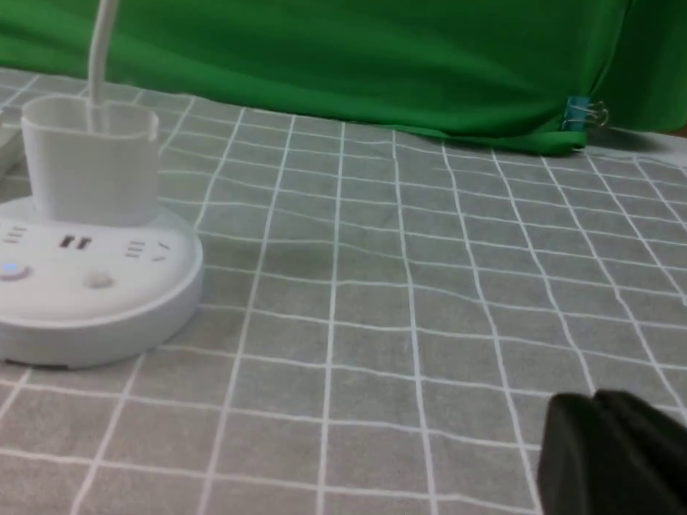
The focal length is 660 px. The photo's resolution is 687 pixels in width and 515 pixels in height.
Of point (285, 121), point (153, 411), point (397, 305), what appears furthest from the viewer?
point (285, 121)

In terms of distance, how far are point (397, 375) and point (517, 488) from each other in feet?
0.285

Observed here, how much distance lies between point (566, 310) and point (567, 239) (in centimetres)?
10.3

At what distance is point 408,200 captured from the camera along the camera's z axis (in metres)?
0.547

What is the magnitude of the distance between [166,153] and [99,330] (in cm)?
25.7

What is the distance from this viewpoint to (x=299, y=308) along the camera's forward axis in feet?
1.321

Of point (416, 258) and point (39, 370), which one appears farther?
point (416, 258)

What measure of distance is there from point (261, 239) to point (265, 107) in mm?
251

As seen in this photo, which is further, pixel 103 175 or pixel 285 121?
pixel 285 121

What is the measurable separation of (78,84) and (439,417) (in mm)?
507

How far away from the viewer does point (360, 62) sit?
650 millimetres

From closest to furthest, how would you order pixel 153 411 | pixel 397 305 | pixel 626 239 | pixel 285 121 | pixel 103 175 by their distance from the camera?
pixel 153 411
pixel 103 175
pixel 397 305
pixel 626 239
pixel 285 121

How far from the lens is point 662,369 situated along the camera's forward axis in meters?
0.405

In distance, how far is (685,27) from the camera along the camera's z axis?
633 mm

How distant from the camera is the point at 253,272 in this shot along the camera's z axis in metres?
0.426

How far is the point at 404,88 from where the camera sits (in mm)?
659

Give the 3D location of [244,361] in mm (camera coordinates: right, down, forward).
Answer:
(-53, 56, 356)

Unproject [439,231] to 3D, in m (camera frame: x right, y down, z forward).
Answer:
(0.074, -0.020, 0.511)

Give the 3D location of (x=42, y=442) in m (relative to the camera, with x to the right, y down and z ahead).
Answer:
(-0.132, 0.082, 0.294)

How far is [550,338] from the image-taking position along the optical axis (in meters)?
0.415

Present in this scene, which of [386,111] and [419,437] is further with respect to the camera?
[386,111]

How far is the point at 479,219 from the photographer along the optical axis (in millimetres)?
537

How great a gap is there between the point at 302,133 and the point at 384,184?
0.376 feet
